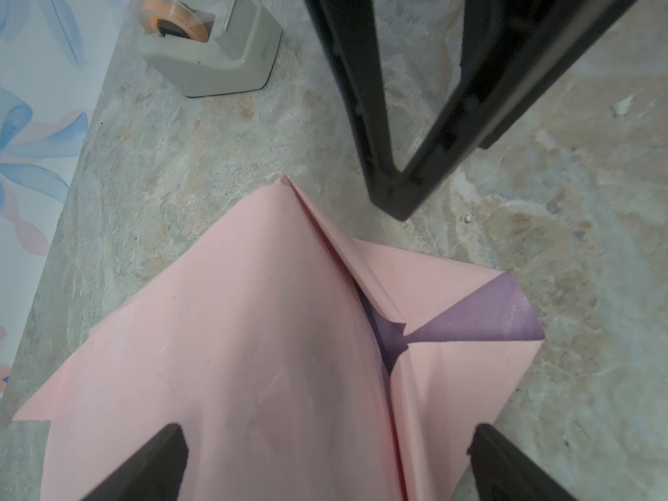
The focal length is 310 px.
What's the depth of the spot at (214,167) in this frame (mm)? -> 260 millimeters
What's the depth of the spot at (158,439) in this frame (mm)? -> 83 millimeters
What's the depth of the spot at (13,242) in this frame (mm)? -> 385 millimeters
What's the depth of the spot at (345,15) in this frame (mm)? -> 67 millimeters
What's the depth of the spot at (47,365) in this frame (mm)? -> 336 millimeters
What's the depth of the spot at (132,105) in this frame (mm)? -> 351 millimeters
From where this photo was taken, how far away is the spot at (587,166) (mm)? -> 137 millimeters
